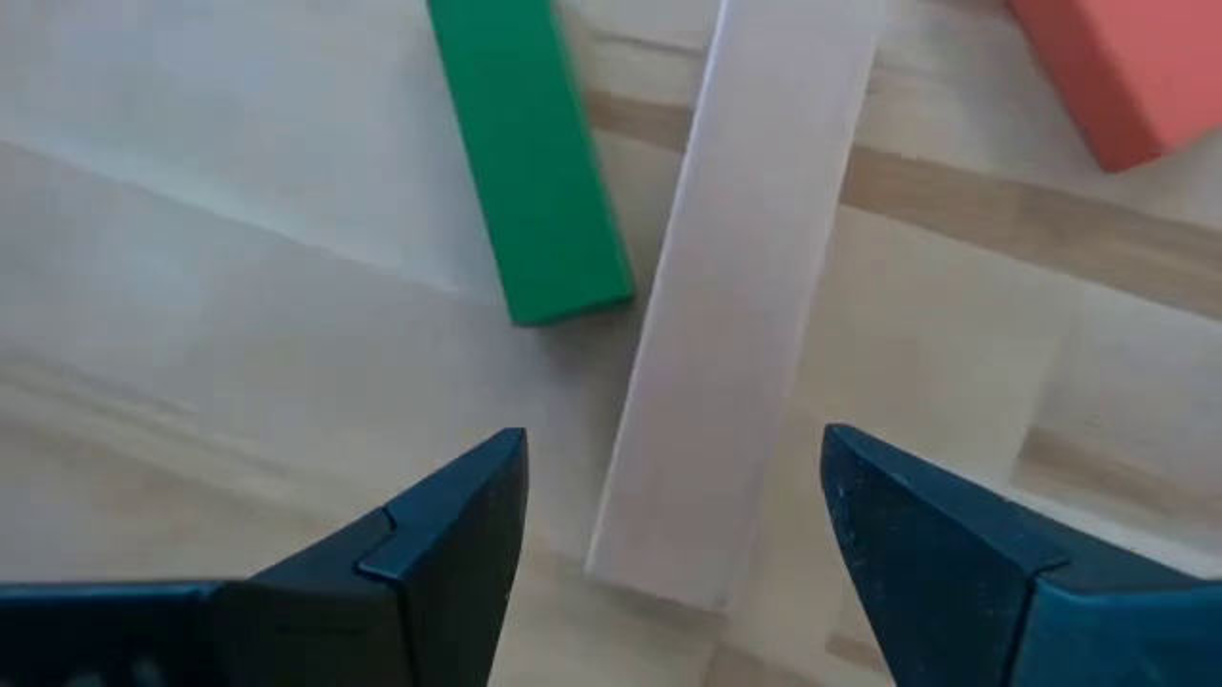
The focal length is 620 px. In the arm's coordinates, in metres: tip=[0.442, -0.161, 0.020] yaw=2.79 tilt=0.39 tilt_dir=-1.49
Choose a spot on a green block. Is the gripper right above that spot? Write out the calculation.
Green block: pixel (548, 216)
Going straight down, the gripper lands at: (687, 441)
Offset right in the image ≈ -0.028 m
Offset up in the image ≈ 0.043 m
Image right, in the arm's axes = (cos(yaw), sin(yaw)) = (cos(2.79), sin(2.79)) = (-0.939, 0.344)
Image up, in the arm's axes = (-sin(yaw), cos(yaw)) = (-0.344, -0.939)
Move = offset right × image right + offset up × image up = -0.028 × (-0.939, 0.344) + 0.043 × (-0.344, -0.939) = (0.012, -0.050) m
New position = tip + move = (0.442, -0.161) + (0.012, -0.050) = (0.454, -0.211) m
Length of the move = √(0.012² + (-0.050)²) = 0.051 m
Lined up (within 0.02 m)? 0.051 ≥ 0.02, so no
